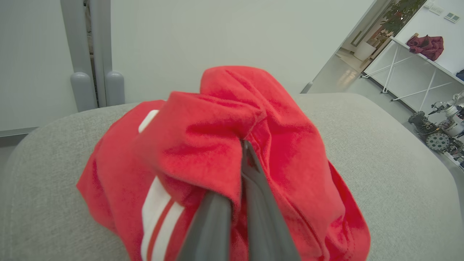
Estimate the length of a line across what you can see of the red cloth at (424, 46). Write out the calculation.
Actual span ~ 24.4 cm
Edge pixels: (424, 55), (426, 35)
Apparent span = sqrt((426 - 424)**2 + (55 - 35)**2) = 20 px
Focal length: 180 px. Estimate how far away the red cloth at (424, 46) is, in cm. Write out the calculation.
Distance from the camera = focal length * actual span / apparent span = 180 * 24.4 / 20 = 219.6 cm
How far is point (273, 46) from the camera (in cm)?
63.7
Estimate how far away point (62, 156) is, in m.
0.18
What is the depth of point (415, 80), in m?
2.26
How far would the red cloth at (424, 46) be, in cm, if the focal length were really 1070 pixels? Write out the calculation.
Distance from the camera = focal length * actual span / apparent span = 1070 * 24.4 / 20 = 1305.4 cm
